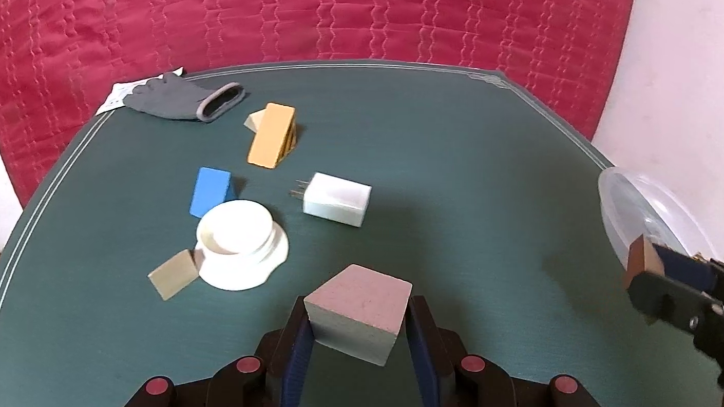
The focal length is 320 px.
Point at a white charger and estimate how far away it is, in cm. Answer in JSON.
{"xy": [336, 198], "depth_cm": 21.8}
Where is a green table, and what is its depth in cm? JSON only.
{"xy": [464, 179], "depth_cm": 28.7}
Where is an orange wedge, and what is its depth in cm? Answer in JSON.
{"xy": [271, 142], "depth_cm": 27.1}
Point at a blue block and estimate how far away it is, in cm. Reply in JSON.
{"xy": [210, 191], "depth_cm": 22.0}
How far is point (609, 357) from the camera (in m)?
0.16
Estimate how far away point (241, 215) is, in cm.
19.6
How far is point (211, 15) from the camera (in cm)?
40.7
